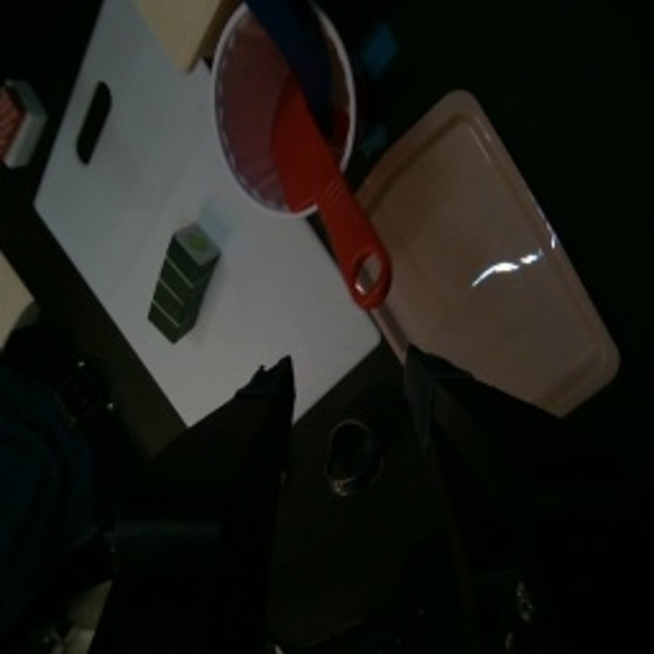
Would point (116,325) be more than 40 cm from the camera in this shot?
Yes.

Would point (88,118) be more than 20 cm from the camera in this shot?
Yes.

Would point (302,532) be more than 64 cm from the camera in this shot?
No.

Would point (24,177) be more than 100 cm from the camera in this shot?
No.

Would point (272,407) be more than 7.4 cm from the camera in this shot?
Yes.

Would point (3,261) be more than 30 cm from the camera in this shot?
Yes.

